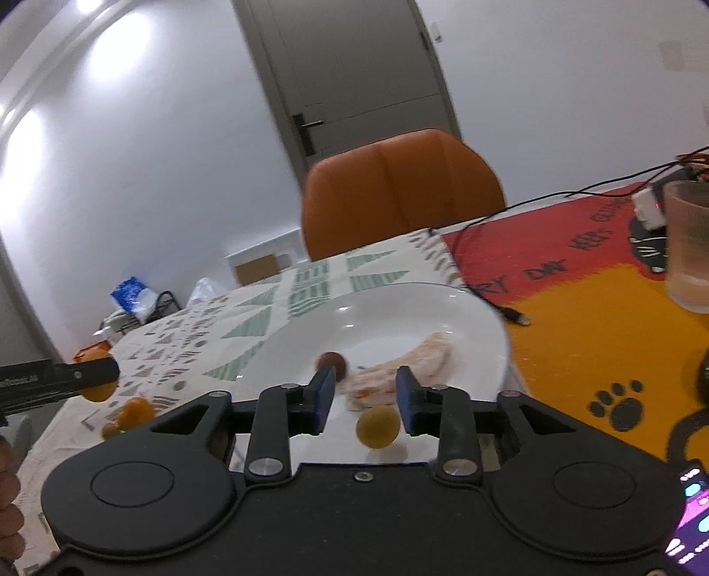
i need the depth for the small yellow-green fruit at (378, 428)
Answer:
166 millimetres
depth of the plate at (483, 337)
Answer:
215 millimetres
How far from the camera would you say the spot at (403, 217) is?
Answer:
777 millimetres
